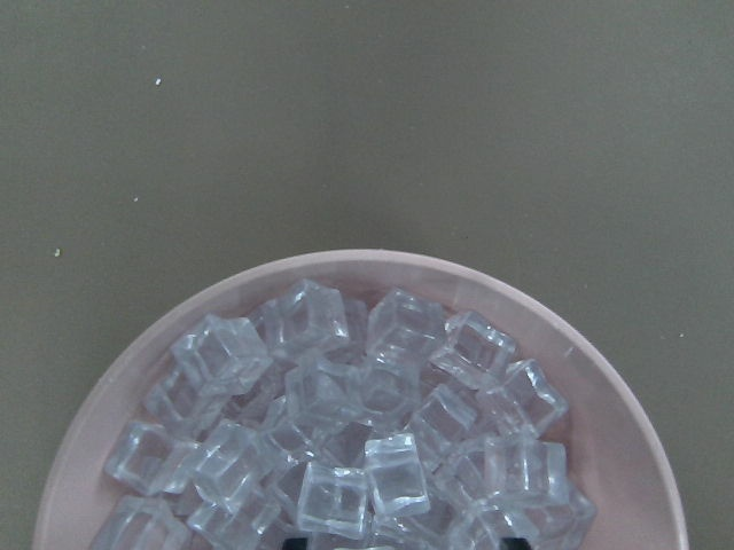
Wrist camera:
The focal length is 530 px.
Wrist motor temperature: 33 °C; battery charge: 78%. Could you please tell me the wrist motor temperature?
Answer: It is 33 °C.
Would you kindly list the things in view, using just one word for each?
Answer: Bowl, cubes, table
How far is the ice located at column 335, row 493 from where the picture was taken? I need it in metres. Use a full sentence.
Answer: From the lens, the ice located at column 335, row 493 is about 0.207 meters away.
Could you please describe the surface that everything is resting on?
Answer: A plain, grey-brown flat surface
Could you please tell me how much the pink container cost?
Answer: Sorry, the photo can't show that.
